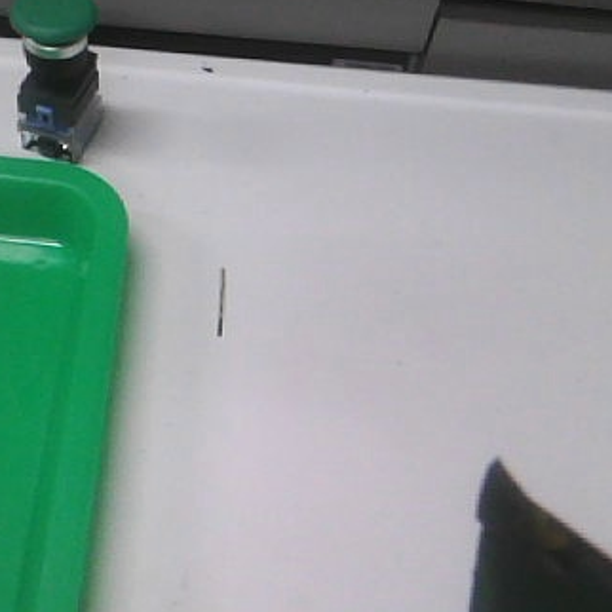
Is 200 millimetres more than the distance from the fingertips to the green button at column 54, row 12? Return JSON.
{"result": false}

